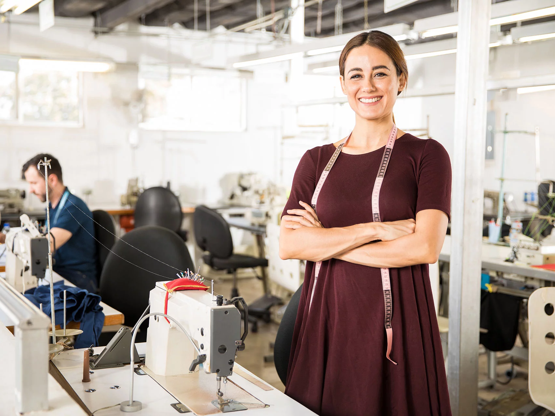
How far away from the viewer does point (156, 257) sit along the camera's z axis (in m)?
2.27

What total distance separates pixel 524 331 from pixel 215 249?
2331mm

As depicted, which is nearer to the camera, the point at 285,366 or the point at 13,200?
the point at 285,366

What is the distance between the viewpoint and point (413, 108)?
641cm

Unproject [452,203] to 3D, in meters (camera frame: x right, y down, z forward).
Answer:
(0.63, -0.02, 2.03)

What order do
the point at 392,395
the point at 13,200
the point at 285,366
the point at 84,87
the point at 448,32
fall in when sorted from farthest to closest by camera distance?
the point at 84,87 > the point at 13,200 > the point at 448,32 > the point at 285,366 > the point at 392,395

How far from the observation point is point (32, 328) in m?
0.94

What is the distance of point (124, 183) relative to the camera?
21.5ft

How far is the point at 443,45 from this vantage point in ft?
11.6

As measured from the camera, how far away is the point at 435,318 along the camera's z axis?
139 cm

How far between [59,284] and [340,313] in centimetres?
150

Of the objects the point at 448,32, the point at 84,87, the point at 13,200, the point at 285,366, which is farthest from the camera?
the point at 84,87

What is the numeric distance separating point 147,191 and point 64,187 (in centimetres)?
228

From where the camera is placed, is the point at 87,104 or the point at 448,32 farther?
the point at 87,104

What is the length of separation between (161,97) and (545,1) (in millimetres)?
5022

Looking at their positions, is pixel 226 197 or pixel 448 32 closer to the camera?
pixel 448 32

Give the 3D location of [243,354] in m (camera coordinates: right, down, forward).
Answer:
(-0.22, 0.96, 3.70)

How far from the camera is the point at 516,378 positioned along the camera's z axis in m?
3.38

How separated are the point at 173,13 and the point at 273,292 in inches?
137

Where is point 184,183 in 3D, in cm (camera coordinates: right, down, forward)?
(-115, -30, 695)

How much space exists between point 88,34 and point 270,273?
4049 mm

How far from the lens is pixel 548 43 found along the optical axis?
5511mm

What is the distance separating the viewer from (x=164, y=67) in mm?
6487
